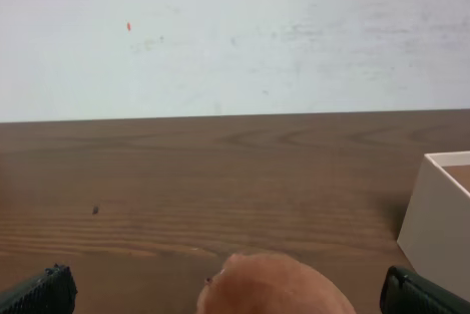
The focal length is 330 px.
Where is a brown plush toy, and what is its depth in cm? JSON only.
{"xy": [273, 306], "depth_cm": 18.9}
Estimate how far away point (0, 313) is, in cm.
6.7
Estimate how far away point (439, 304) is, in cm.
7.0
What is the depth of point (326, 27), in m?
0.529
